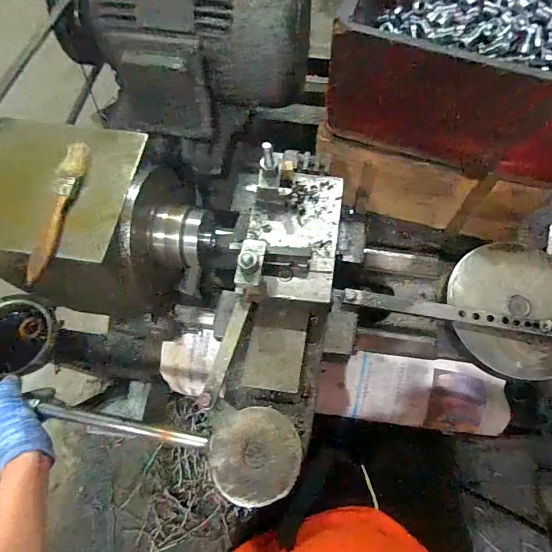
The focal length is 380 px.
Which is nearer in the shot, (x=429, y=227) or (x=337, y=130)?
(x=337, y=130)

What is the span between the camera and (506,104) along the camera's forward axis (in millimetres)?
481

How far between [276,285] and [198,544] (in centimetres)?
105.8

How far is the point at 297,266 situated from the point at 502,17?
41.6cm

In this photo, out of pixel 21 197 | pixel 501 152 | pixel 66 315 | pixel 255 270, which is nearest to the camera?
pixel 255 270

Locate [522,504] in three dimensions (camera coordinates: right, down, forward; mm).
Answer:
(428, 397, 600)

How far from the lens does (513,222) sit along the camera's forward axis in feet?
1.967

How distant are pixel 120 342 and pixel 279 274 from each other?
36.5 centimetres

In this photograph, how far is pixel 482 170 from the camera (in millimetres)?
544

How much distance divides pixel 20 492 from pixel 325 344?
35.6 centimetres

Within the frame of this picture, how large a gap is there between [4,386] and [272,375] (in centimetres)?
31.5

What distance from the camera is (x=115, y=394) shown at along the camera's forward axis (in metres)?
0.674

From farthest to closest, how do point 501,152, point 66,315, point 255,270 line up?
point 66,315, point 501,152, point 255,270

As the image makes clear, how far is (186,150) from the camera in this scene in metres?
0.664

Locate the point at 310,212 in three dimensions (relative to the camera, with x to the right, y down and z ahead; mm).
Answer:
(46, -80, 492)

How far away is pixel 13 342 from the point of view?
638 mm

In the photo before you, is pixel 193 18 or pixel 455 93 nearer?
pixel 455 93

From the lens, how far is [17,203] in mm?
463

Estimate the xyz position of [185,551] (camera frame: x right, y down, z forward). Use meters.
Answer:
(-0.267, 0.822, 1.116)

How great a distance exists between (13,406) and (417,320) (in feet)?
1.674

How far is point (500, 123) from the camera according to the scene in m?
0.498

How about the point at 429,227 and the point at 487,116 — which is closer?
the point at 487,116

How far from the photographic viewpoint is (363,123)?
55.7 centimetres
